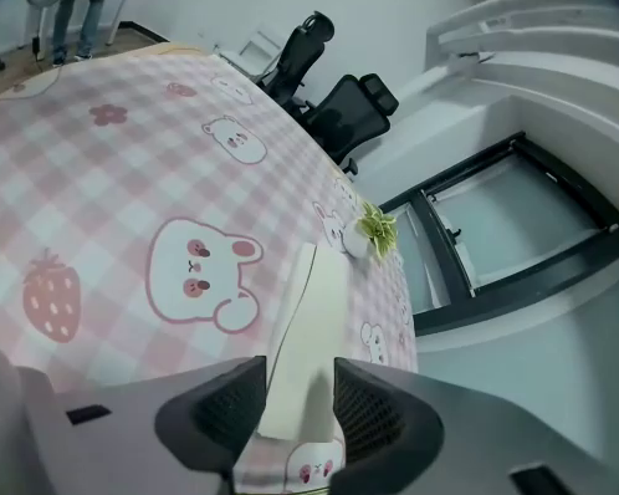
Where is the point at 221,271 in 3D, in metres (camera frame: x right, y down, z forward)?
(-0.069, 0.019, 0.139)

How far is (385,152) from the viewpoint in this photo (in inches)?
48.68

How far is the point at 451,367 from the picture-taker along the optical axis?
0.540 meters

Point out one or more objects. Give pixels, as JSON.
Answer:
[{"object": "case", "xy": [310, 305]}]

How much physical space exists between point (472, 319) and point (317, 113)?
154.3cm

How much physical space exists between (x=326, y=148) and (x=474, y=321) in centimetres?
146.2

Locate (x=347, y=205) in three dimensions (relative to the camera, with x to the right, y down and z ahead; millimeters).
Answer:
(76, -84, 372)

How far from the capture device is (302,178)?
29.5 centimetres

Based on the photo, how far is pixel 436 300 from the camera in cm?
73.4

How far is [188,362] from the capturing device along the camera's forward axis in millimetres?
93

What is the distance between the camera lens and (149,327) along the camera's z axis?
8.7cm

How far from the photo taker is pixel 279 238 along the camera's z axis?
0.653ft

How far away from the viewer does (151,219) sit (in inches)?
4.53

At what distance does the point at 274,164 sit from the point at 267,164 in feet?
0.040

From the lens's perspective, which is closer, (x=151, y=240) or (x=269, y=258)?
(x=151, y=240)

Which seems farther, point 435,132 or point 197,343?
point 435,132

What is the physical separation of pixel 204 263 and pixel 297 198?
0.533 ft

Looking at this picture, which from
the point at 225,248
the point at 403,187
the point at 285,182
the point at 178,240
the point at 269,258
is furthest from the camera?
the point at 403,187
